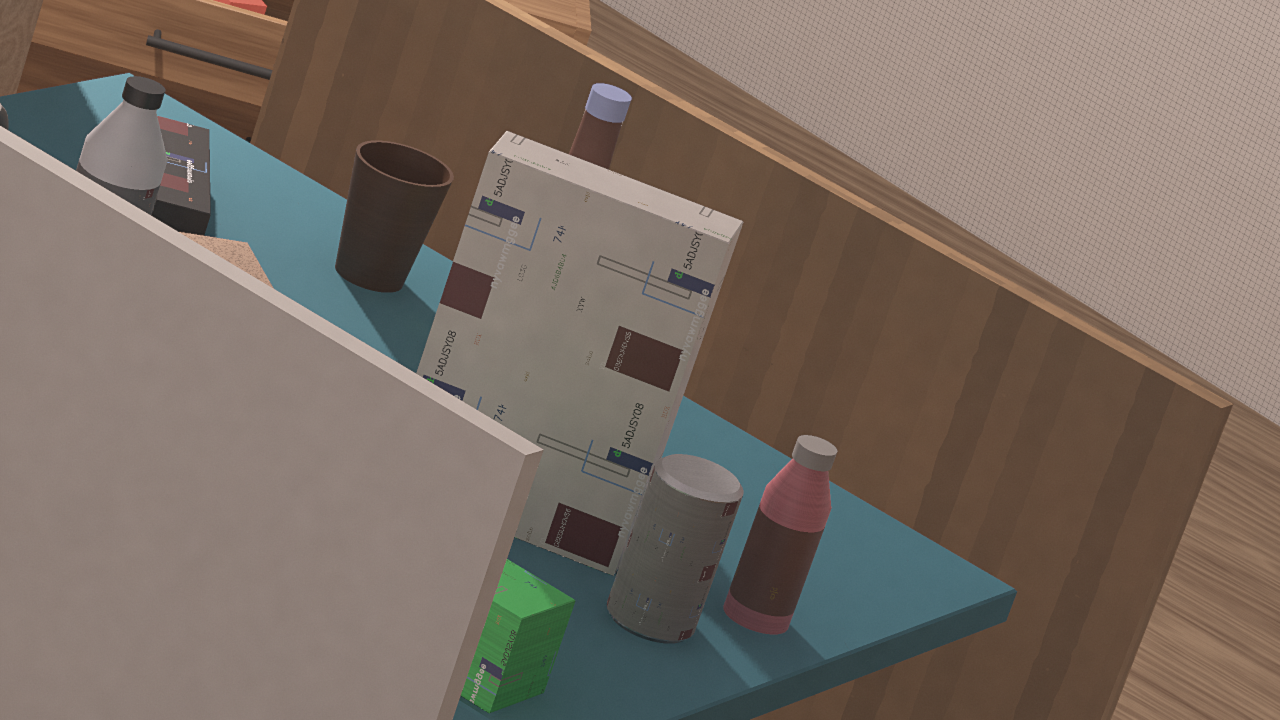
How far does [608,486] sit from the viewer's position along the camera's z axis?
413.1 cm

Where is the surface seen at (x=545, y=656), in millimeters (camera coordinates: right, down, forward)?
(-65, 202, 3916)

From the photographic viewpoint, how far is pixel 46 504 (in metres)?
3.809

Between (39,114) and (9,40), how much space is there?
20.5 cm

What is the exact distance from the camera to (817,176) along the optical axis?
4.687m

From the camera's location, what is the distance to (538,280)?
13.425 feet

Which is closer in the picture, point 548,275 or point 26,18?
point 548,275

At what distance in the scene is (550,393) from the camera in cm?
411.7

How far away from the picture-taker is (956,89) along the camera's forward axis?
7.772 meters

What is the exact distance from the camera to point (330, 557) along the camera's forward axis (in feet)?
12.084

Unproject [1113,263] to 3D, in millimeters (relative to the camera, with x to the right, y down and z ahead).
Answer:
(630, -128, 7628)

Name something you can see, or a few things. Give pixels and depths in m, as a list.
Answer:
- bottle (783, 540): 4.115 m
- can (674, 548): 4.041 m

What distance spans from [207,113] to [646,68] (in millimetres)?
1939

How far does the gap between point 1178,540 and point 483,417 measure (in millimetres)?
1079

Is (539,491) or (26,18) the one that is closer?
(539,491)

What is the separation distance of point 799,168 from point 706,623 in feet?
2.183

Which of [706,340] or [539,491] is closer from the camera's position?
[539,491]

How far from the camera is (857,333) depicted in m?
4.672
